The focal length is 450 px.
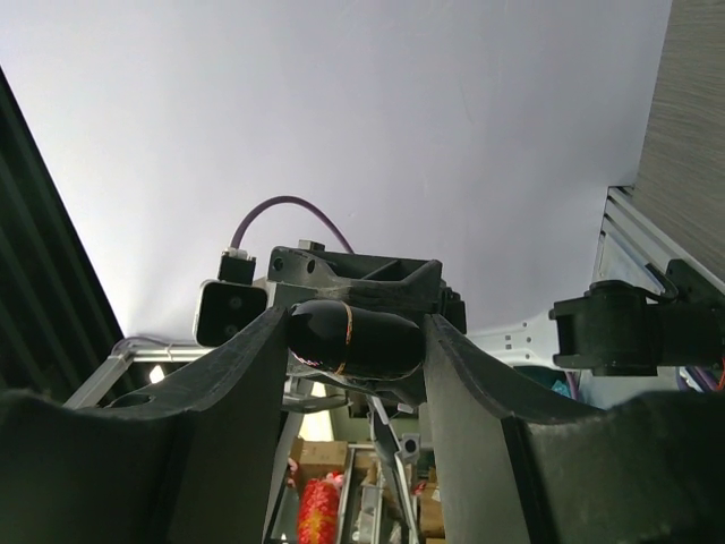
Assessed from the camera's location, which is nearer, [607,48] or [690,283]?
[690,283]

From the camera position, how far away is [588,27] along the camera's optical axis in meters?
0.574

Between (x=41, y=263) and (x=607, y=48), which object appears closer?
(x=607, y=48)

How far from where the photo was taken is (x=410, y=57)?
2.009 feet

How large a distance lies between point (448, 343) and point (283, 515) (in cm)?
440.7

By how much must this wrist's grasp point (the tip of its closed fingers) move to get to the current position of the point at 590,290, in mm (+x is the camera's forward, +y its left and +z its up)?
(279, -223, -1)

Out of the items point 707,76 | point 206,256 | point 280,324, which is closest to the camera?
point 280,324

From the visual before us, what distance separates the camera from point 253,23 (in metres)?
0.608

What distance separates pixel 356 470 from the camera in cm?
409.6

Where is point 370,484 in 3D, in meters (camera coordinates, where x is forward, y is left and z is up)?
(3.938, -0.060, -1.900)

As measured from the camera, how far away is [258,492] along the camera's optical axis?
3.95 inches

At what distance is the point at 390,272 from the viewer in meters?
0.223

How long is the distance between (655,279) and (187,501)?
24.09 inches

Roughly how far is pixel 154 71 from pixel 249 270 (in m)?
0.520

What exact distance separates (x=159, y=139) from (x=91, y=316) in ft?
7.191

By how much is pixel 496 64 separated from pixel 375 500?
3.935 metres

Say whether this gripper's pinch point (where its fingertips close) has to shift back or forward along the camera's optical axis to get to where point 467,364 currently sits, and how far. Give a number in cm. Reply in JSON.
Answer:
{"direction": "back", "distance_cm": 5.3}

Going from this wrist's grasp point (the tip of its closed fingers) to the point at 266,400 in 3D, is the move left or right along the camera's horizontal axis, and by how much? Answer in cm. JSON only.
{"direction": "left", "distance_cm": 2.1}

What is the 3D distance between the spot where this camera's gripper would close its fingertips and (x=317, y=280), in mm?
68

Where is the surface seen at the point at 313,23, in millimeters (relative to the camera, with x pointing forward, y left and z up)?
(602, 70, 339)

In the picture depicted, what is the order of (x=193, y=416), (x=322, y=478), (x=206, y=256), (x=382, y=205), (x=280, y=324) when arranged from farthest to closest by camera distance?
(x=322, y=478), (x=206, y=256), (x=382, y=205), (x=280, y=324), (x=193, y=416)

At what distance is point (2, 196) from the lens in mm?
1972

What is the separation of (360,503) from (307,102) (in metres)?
3.947

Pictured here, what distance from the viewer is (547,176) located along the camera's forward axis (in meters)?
0.677

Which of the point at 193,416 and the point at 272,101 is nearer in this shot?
the point at 193,416

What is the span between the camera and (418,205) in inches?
28.34

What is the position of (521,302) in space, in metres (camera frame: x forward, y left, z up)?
(0.793, -0.282, -0.055)
